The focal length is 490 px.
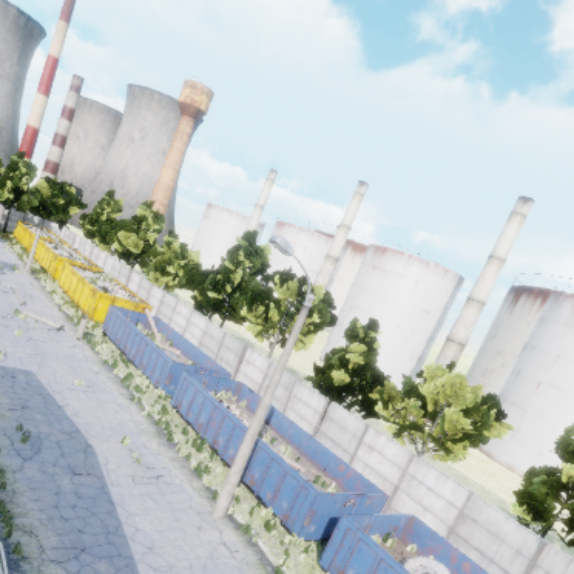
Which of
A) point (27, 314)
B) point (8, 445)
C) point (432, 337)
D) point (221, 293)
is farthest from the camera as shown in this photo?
point (432, 337)

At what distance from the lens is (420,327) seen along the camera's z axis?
65.8 meters

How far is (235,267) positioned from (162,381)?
52.0 ft

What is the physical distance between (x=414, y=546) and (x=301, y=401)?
1147 cm

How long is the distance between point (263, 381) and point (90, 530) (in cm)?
1931

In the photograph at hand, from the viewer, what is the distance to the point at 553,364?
49434 mm

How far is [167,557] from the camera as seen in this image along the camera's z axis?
13.9 m

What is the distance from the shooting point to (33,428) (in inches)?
706

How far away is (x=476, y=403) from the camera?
2625cm

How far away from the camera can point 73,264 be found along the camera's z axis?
47620 millimetres

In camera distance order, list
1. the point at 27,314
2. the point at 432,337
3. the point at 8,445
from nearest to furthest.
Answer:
1. the point at 8,445
2. the point at 27,314
3. the point at 432,337

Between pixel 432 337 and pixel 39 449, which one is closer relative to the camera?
pixel 39 449

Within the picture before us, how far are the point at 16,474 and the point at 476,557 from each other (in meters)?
18.2

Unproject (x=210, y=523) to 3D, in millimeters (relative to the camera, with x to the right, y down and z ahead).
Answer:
(-2778, 8632, 16828)

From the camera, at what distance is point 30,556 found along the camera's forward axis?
448 inches

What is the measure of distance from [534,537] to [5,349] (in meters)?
26.0

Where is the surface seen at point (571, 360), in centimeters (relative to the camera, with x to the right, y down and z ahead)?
(2518, 703, 4849)

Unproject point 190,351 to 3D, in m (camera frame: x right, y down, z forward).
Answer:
(-7.05, 4.69, 34.67)

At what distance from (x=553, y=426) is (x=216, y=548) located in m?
41.6

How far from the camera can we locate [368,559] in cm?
1590

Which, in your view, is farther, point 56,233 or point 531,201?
point 56,233

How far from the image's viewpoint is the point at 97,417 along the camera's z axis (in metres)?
21.5
